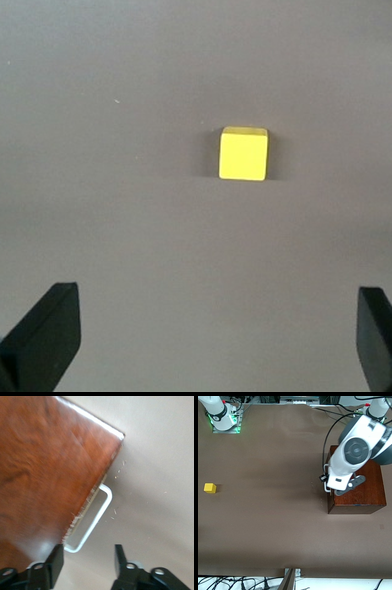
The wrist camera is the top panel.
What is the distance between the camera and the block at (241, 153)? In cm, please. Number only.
49.9
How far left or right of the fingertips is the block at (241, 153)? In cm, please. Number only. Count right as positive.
0.1
